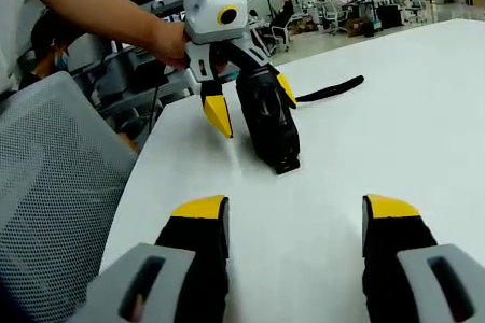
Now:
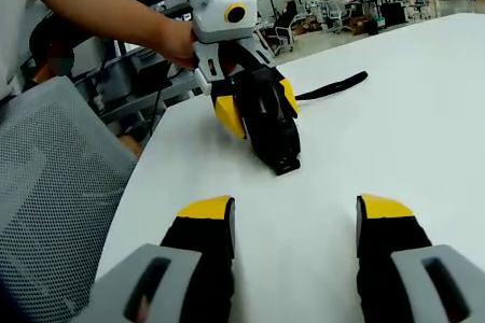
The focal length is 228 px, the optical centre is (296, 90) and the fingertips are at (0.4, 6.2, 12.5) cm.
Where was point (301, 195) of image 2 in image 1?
[300, 195]
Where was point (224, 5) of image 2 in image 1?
[217, 7]
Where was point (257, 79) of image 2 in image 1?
[261, 82]
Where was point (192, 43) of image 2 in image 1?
[184, 44]
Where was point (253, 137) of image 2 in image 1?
[254, 137]
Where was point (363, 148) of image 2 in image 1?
[360, 150]
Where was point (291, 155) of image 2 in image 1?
[291, 155]
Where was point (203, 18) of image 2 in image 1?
[195, 20]
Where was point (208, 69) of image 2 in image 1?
[198, 69]
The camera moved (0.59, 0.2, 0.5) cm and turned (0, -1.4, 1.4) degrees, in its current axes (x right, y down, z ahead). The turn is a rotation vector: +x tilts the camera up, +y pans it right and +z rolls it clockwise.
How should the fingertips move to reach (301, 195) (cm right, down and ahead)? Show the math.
In image 1: (300, 195)
Lens distortion: small
With the camera's turn undone = (300, 195) rotated by (0, 1.4, -1.4) degrees = (308, 195)
Parallax in x = 308 - 301 = 7 px, too small to triangulate
Depth ≈ 16.2 cm
Right of the camera ≈ 0.3 cm
Down from the camera ≈ 8.1 cm
From the fingertips = (right, down, depth) - fingertips = (0.3, 8.1, 16.2) - (0.4, 6.2, 12.5) = (-0.1, 1.9, 3.7) cm
Between the fingers? no
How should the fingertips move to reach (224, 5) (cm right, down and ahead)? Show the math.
In image 1: (217, 7)
Lens distortion: too large to triangulate
Depth ≈ 23.9 cm
Right of the camera ≈ -8.2 cm
Down from the camera ≈ -9.7 cm
From the fingertips = (right, down, depth) - fingertips = (-8.2, -9.7, 23.9) - (0.4, 6.2, 12.5) = (-8.6, -15.9, 11.4) cm
Between the fingers? no
